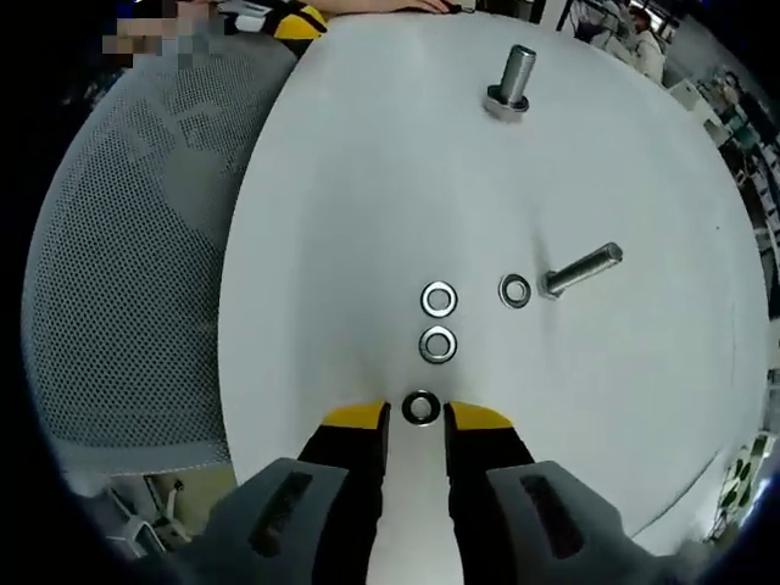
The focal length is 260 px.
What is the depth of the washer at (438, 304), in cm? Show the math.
Physical size ≈ 1.9 cm
Edges: (438, 282), (438, 317)
Size in the image = 317 − 282 = 35 px
Distance = focal length × physical size / size in the image = 260 × 1.9 / 35 = 14.1 cm
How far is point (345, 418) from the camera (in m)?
0.09
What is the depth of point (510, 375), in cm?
12.7
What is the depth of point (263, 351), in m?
0.13
